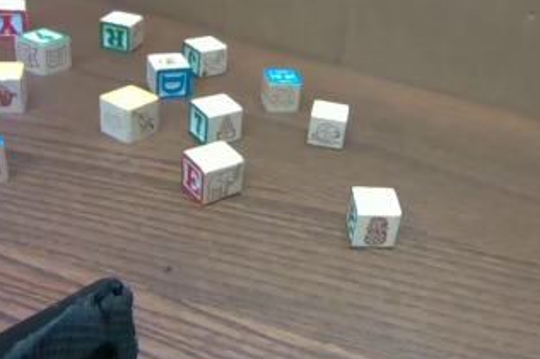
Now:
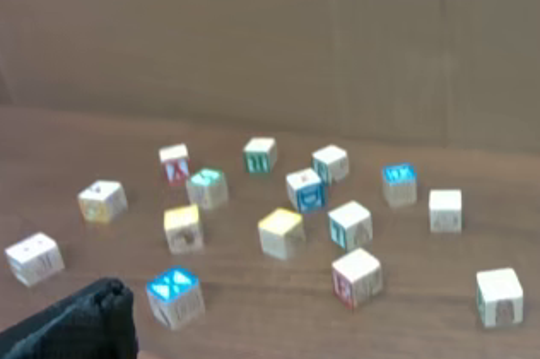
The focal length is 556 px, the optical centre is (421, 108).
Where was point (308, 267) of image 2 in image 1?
[155, 155]
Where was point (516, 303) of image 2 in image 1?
[391, 225]
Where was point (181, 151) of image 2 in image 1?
[18, 5]
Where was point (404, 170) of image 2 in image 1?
[289, 75]
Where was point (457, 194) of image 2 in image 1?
[344, 108]
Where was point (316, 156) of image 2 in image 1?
[190, 43]
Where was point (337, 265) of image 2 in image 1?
[191, 153]
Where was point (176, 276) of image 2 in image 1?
out of view
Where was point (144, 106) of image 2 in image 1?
out of view
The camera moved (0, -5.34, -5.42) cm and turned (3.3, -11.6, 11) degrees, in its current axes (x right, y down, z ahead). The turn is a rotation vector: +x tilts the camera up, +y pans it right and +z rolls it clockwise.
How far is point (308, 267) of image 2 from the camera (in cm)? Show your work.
Same point in image 1: (155, 155)
Lens distortion: small
Corrected for the turn = (155, 155) rotated by (-3.3, 11.6, -11) degrees = (296, 220)
Disparity in y = 220 - 267 = -47 px
Pixels from centre = 220 - 108 = 112 px
Depth = (focal length * move down - pixels from centre * move ahead) / disparity = (556 * (-5.34) - 112 * (-5.42)) / (-47) = (-2969.04 - (-607.04)) / (-47) = -2362 / (-47) = 50.3 cm
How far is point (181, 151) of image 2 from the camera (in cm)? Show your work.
Same point in image 1: (18, 5)
Lens distortion: too large to triangulate
Depth by eye ~ 65.6 cm
